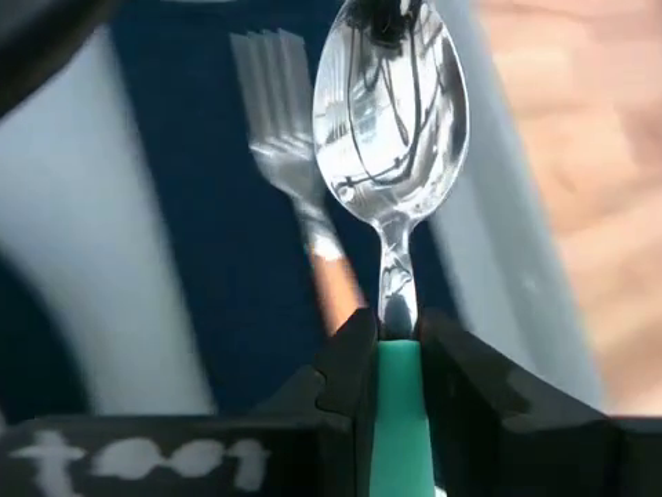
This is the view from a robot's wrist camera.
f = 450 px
Distance of the spot at (389,101) from the lens? I need it in centimetres.
about 11.1 centimeters
Estimate how far from the lens the fork is. I need it in centimetres.
about 20.1 centimeters
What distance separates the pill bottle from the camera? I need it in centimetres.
pill bottle not visible
Is the spot at (341,180) or is the spot at (275,377) the farther one from the camera?
the spot at (275,377)
Give a pixel on a spoon, and its distance along the optical axis in centimetres.
(390,101), 11.1 centimeters
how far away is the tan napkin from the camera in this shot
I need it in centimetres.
not in this picture
